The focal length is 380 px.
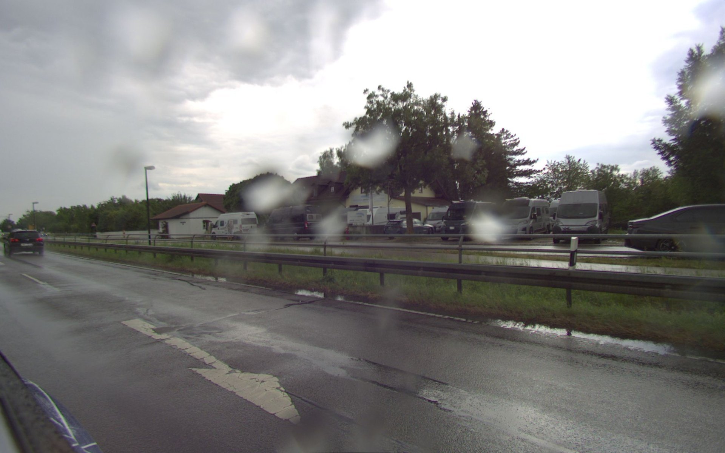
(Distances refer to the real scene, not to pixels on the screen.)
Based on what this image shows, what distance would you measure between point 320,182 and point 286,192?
875 cm

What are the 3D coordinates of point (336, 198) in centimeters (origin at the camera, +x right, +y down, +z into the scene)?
(-247, -307, 4510)

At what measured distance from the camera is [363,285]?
9.05m

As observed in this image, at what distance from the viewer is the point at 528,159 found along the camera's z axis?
64213 millimetres

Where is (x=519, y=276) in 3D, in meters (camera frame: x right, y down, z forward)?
(2.80, 0.85, 6.49)

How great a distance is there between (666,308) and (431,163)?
15.9m

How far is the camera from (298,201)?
45.2m

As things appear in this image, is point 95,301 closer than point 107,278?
Yes

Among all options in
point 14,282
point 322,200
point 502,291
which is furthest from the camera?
point 322,200

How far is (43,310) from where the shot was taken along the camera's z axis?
7083 millimetres

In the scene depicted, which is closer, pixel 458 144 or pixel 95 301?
pixel 95 301

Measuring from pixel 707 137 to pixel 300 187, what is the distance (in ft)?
137

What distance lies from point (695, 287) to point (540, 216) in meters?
20.2

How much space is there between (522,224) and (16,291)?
22116 millimetres

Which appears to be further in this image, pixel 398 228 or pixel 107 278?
pixel 398 228

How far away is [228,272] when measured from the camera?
12.5 m

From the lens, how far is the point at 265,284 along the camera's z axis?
10.5m

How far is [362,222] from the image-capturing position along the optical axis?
1182 inches

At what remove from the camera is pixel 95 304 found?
761cm

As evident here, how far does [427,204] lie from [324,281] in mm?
29062

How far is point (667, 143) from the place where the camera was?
25.7m

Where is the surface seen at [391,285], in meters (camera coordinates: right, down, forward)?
(0.83, 1.41, 8.95)

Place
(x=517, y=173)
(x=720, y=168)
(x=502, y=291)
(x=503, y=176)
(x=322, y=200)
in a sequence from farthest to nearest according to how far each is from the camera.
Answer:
(x=517, y=173), (x=503, y=176), (x=322, y=200), (x=720, y=168), (x=502, y=291)
